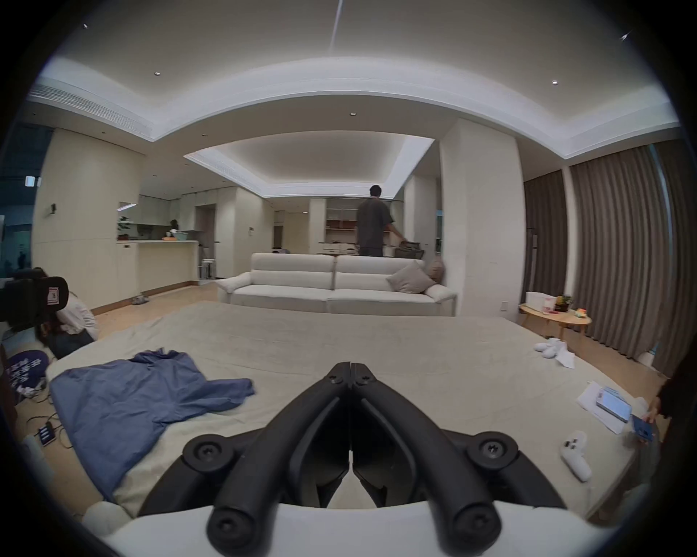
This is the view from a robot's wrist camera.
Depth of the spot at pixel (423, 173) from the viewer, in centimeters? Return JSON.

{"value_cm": 341}

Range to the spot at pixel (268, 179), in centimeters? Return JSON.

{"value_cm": 484}

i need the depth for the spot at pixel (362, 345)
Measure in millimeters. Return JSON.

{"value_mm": 749}

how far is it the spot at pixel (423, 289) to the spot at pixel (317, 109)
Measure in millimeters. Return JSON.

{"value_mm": 2351}

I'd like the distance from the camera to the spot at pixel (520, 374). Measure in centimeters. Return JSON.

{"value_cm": 46}

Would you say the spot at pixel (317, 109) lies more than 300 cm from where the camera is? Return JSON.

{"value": false}

